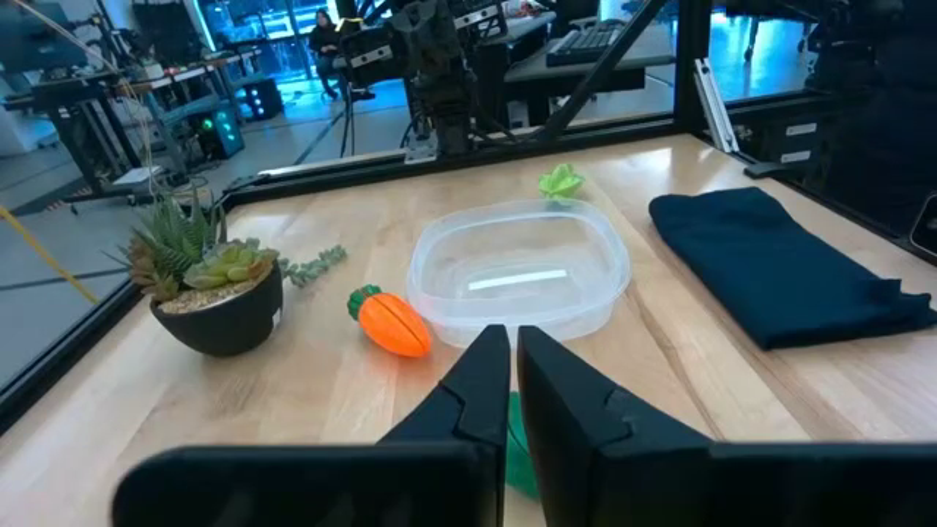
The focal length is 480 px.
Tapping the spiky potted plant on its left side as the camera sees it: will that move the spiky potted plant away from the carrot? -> No.
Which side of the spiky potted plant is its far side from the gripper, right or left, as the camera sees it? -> Left.
